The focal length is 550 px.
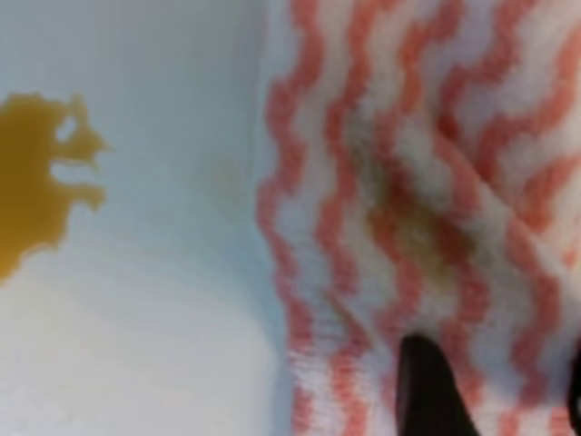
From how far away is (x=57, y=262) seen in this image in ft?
0.506

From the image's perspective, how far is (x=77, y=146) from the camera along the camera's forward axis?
15.0 centimetres

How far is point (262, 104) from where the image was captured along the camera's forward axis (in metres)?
0.146

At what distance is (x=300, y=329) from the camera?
0.154 metres

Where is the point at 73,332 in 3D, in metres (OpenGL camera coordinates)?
(-0.058, -0.028, -0.157)

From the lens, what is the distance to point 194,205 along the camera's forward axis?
0.502 ft

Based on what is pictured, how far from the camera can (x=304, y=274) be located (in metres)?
0.150

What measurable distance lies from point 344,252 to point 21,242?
89 millimetres

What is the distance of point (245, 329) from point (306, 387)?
2.4 cm

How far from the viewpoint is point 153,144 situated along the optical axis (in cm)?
15.0

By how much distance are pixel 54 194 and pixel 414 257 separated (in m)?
0.098

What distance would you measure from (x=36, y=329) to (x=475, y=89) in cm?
13.4

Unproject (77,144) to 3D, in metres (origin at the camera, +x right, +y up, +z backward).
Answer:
(-0.055, 0.024, -0.150)

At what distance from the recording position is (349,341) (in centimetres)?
15.0

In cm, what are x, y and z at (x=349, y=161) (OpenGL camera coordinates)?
(1.8, 1.9, -14.4)

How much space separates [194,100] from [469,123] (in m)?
0.072

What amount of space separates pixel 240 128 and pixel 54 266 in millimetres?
64

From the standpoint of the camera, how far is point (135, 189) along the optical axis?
15.2 cm
